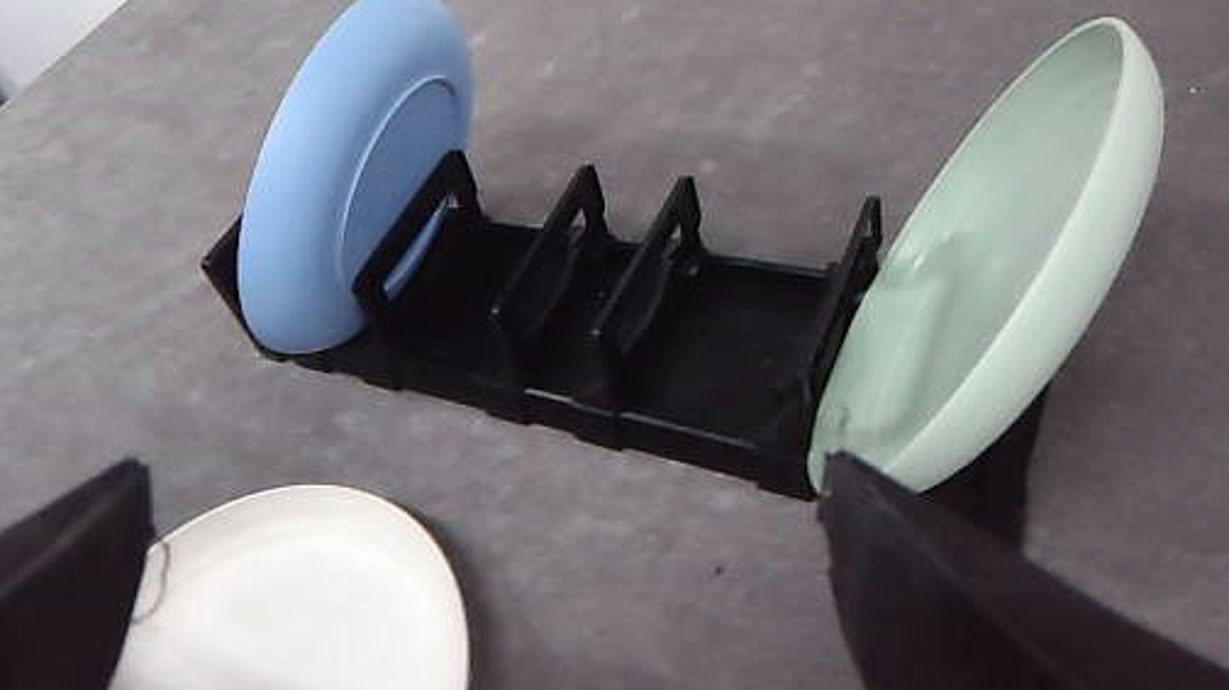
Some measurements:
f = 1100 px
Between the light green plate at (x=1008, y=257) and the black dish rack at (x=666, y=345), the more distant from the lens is the black dish rack.
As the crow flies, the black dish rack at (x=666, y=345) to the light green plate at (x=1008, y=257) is 16 centimetres.
